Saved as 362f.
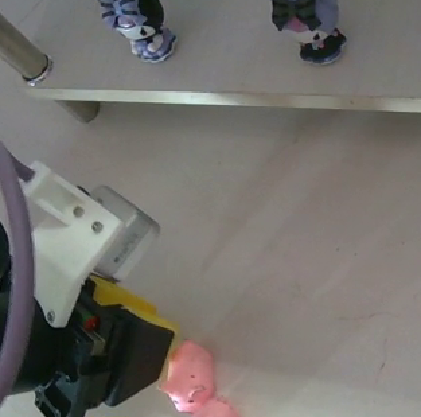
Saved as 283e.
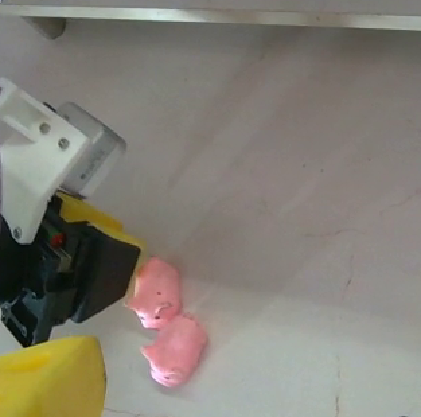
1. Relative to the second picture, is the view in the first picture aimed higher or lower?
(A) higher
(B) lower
A
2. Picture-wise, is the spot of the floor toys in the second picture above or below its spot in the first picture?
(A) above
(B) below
A
